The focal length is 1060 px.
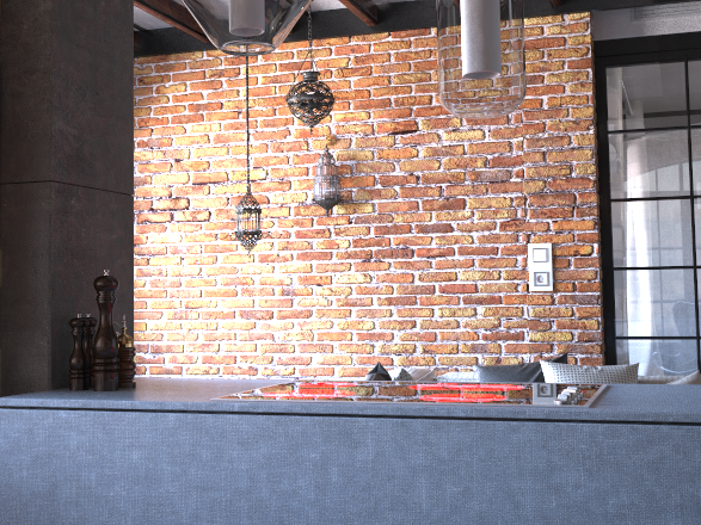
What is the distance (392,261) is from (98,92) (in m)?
3.42

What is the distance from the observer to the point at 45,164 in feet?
8.30

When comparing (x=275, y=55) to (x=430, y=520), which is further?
(x=275, y=55)

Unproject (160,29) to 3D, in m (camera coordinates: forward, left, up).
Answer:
(6.43, 1.17, 1.44)

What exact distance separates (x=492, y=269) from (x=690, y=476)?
3.97 metres

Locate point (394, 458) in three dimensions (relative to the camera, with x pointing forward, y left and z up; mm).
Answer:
(2039, -83, -373)

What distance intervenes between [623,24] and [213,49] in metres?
2.39

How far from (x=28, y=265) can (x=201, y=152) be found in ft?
12.8

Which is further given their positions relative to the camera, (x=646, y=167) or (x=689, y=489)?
(x=646, y=167)

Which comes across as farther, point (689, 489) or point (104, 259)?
point (104, 259)

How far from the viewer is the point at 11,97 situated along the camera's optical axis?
8.42 feet

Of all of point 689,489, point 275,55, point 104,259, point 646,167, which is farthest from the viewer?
point 275,55

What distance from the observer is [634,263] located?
581 centimetres

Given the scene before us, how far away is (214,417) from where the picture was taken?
215 cm

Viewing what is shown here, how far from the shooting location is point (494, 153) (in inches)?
230

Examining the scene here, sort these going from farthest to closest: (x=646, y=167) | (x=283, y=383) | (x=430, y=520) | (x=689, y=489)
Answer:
(x=646, y=167)
(x=283, y=383)
(x=430, y=520)
(x=689, y=489)

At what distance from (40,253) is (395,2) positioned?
3.89m

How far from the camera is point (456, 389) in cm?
236

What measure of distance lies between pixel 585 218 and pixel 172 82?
8.59ft

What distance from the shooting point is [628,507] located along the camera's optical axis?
191cm

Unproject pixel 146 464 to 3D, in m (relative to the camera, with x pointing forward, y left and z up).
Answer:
(2.20, 0.42, -0.42)

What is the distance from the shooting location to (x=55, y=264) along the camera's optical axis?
253 centimetres

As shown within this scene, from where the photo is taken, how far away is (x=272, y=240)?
622 cm
